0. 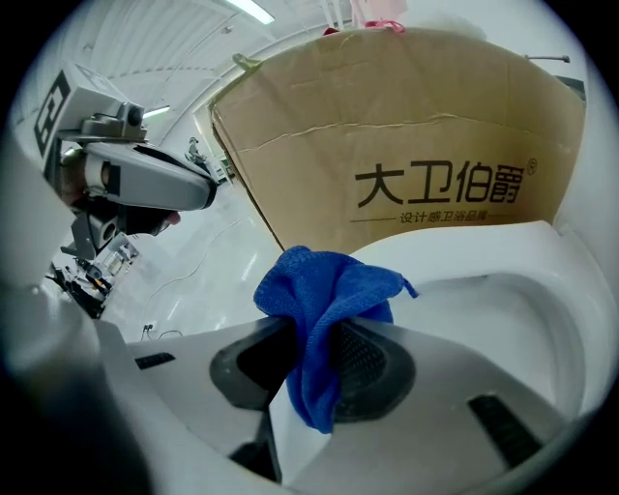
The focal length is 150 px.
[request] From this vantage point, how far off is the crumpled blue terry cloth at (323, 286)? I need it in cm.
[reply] The crumpled blue terry cloth at (323, 286) appears at a camera distance of 10.6 cm.
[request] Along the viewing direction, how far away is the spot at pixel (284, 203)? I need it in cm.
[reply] The range from the camera to the spot at pixel (284, 203) is 30.5 cm.
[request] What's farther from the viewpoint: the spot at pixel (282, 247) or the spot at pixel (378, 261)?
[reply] Looking at the spot at pixel (282, 247) and the spot at pixel (378, 261), the one further back is the spot at pixel (282, 247).
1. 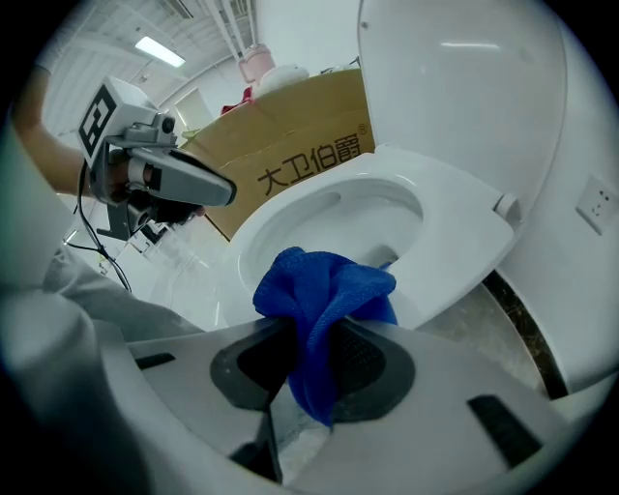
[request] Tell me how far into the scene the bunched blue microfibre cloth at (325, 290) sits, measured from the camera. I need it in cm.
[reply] The bunched blue microfibre cloth at (325, 290) appears at a camera distance of 10.5 cm.
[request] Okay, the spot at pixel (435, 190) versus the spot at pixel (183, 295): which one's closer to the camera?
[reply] Comparing the spot at pixel (435, 190) and the spot at pixel (183, 295), the smaller distance from the camera belongs to the spot at pixel (435, 190).
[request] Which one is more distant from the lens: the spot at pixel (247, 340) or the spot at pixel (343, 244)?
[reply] In this photo, of the spot at pixel (247, 340) and the spot at pixel (343, 244), the more distant one is the spot at pixel (343, 244).
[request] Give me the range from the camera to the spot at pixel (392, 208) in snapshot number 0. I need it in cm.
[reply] The estimated depth of the spot at pixel (392, 208) in snapshot number 0 from the camera is 24.9 cm.
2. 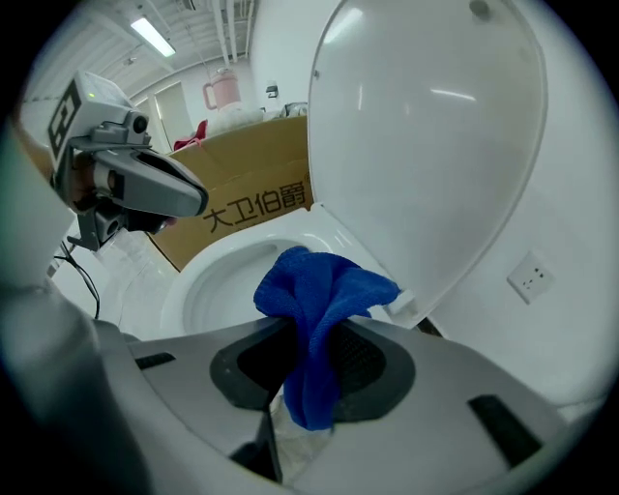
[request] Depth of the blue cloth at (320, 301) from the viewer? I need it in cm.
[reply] The range from the camera to the blue cloth at (320, 301) is 10.1 cm.
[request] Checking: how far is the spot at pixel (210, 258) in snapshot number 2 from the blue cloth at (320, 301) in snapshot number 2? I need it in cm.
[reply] Measured in 3D, the distance from the spot at pixel (210, 258) in snapshot number 2 to the blue cloth at (320, 301) in snapshot number 2 is 34.1 cm.
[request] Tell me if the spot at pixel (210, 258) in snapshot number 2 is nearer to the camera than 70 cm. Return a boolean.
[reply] true
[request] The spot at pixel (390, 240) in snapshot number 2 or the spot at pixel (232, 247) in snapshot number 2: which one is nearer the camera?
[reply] From the camera's viewpoint, the closer of the spot at pixel (390, 240) in snapshot number 2 and the spot at pixel (232, 247) in snapshot number 2 is the spot at pixel (390, 240) in snapshot number 2.
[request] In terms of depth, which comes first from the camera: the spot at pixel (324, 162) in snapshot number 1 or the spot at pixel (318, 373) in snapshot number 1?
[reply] Between the spot at pixel (318, 373) in snapshot number 1 and the spot at pixel (324, 162) in snapshot number 1, the nearer to the camera turns out to be the spot at pixel (318, 373) in snapshot number 1.
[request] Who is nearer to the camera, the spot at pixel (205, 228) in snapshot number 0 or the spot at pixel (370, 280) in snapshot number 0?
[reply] Comparing the spot at pixel (205, 228) in snapshot number 0 and the spot at pixel (370, 280) in snapshot number 0, the smaller distance from the camera belongs to the spot at pixel (370, 280) in snapshot number 0.
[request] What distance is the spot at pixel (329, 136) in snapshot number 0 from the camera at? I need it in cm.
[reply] The spot at pixel (329, 136) in snapshot number 0 lies at roughly 19.4 cm from the camera.
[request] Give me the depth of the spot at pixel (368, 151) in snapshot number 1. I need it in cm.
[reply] Looking through the camera, the spot at pixel (368, 151) in snapshot number 1 is about 43.0 cm away.
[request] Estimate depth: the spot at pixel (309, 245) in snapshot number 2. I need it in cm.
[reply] Seen from the camera, the spot at pixel (309, 245) in snapshot number 2 lies at a depth of 30.8 cm.
